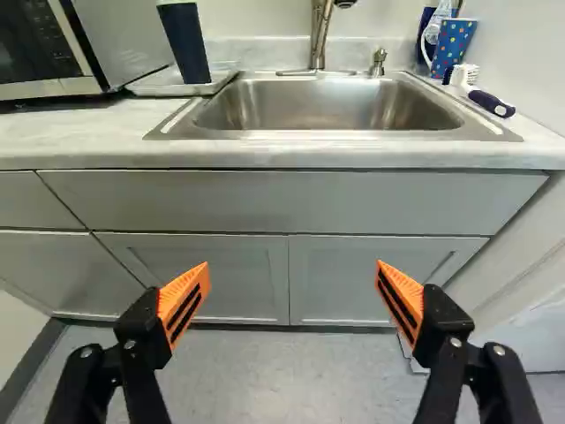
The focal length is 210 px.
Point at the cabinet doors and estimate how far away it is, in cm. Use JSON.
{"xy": [238, 278], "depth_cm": 62.4}
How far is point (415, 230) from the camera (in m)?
0.441
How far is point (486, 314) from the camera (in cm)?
48.1
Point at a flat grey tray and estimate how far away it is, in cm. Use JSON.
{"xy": [171, 86], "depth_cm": 49.2}
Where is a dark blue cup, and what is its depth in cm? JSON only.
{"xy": [184, 40], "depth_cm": 47.1}
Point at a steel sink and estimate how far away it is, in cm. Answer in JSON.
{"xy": [326, 104], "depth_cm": 69.0}
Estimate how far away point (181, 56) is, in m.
0.492
